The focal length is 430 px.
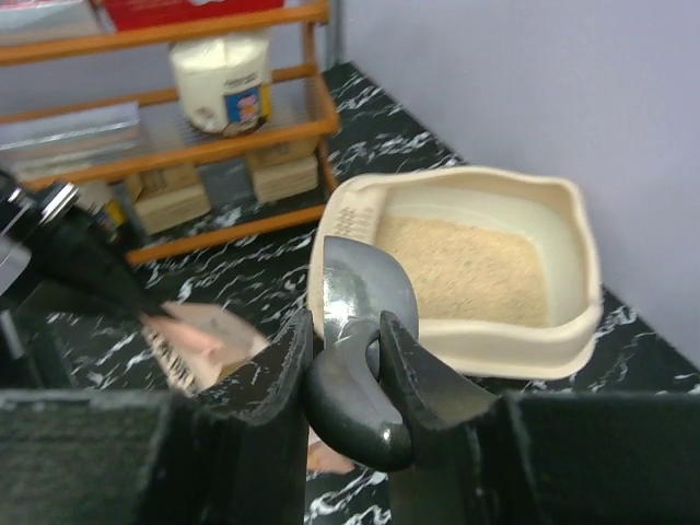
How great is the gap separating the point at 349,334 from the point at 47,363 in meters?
0.601

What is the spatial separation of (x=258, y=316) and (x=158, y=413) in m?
0.589

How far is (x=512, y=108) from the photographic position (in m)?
0.633

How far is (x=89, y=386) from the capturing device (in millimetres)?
548

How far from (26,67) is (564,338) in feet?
2.684

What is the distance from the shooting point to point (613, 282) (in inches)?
25.26

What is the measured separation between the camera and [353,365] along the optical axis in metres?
0.106

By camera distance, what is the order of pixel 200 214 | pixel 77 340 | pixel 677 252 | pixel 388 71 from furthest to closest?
1. pixel 388 71
2. pixel 200 214
3. pixel 77 340
4. pixel 677 252

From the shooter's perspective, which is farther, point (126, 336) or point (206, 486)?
point (126, 336)

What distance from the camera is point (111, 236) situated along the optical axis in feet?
1.000

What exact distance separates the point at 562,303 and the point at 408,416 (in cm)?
59.3

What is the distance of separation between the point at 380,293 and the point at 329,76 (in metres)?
0.835

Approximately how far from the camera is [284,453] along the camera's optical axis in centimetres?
7.6

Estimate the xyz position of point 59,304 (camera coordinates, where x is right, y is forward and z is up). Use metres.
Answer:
(-0.171, 0.246, -0.022)

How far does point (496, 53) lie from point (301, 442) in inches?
25.66

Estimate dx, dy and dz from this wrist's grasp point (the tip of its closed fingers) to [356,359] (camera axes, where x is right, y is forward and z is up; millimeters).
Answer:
(2, -38, -4)

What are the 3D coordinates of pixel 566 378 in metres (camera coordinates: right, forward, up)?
(0.288, 0.578, -0.152)

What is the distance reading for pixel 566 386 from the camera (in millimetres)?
572

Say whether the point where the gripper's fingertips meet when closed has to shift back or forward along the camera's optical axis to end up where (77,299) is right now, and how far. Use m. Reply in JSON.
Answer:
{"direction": "forward", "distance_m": 0.106}

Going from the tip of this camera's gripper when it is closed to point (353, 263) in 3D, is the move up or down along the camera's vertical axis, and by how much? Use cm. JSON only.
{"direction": "up", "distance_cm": 2.1}

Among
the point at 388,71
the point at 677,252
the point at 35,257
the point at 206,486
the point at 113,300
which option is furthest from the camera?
the point at 388,71

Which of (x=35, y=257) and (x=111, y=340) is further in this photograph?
(x=111, y=340)

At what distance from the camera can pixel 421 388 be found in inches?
3.20

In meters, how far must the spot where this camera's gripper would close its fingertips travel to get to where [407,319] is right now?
0.033

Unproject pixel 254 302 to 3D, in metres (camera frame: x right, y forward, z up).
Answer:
(-0.145, 0.620, -0.051)

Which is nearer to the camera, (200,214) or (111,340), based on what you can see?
(111,340)

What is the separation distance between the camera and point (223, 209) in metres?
0.694
